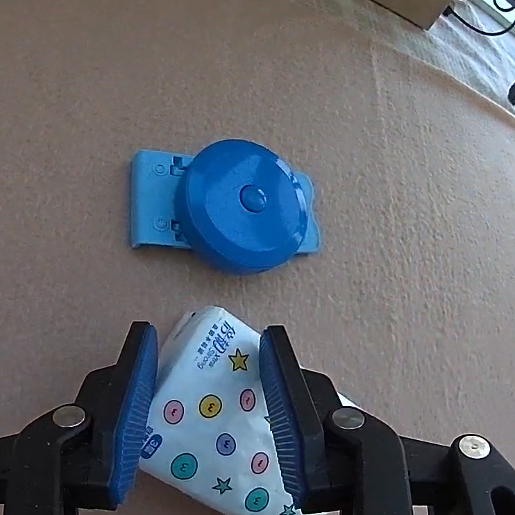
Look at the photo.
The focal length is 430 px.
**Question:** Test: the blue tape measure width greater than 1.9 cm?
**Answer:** Yes

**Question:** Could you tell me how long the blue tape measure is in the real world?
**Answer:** ~6.8 cm

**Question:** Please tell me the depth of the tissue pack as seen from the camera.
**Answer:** ~11.1 cm

